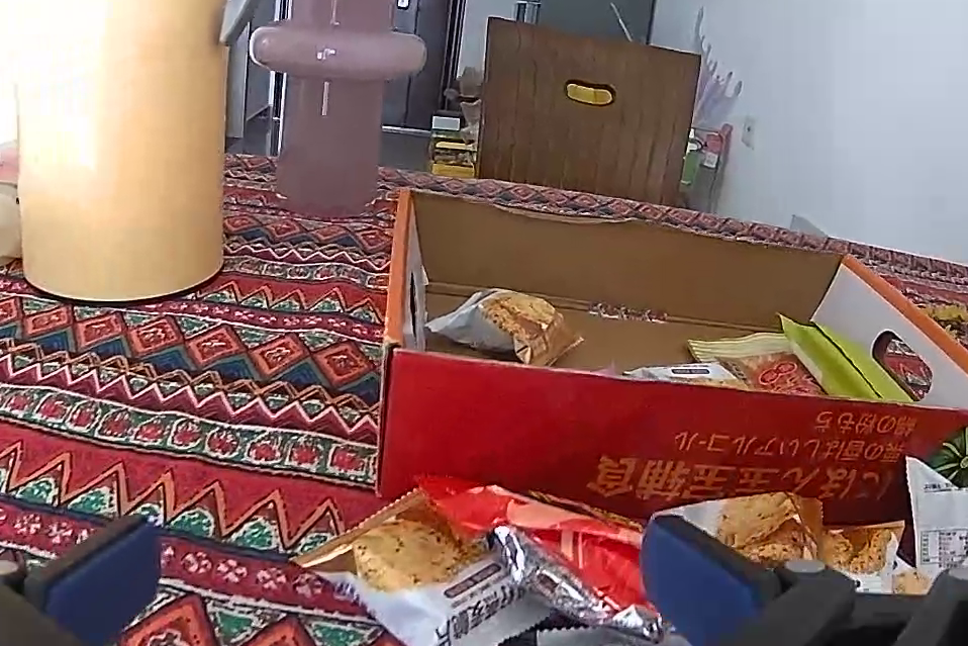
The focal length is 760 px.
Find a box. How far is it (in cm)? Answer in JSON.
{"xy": [572, 431], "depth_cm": 28.4}
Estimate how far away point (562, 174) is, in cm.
132.1
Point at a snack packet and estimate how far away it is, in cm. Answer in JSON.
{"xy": [493, 321], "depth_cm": 40.8}
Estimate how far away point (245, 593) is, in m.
0.248
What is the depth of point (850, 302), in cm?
46.0
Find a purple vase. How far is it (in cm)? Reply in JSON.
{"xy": [336, 48], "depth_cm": 57.0}
